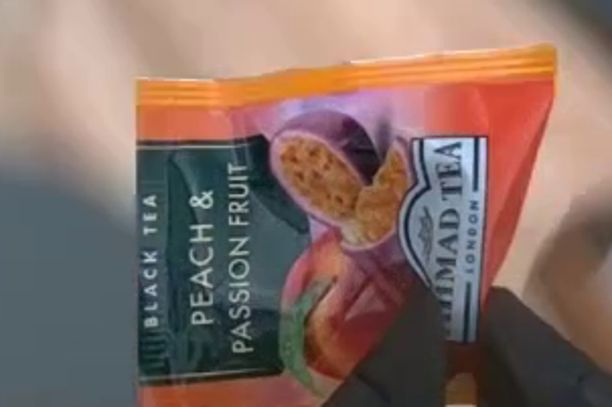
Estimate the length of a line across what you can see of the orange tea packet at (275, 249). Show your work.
Physical size: about 6.1 cm
Edge pixels: (139, 251), (508, 247)
Apparent size = sqrt((508 - 139)^2 + (251 - 247)^2) = 369 px
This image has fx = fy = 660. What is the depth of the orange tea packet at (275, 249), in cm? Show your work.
Depth = focal length * physical size / apparent size = 660 * 6.1 / 369 = 10.9 cm
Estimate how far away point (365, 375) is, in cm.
7.3
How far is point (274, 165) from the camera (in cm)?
11.2
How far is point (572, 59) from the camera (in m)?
0.384
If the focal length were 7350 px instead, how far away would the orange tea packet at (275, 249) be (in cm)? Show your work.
Depth = focal length * physical size / apparent size = 7350 * 6.1 / 369 = 121.5 cm
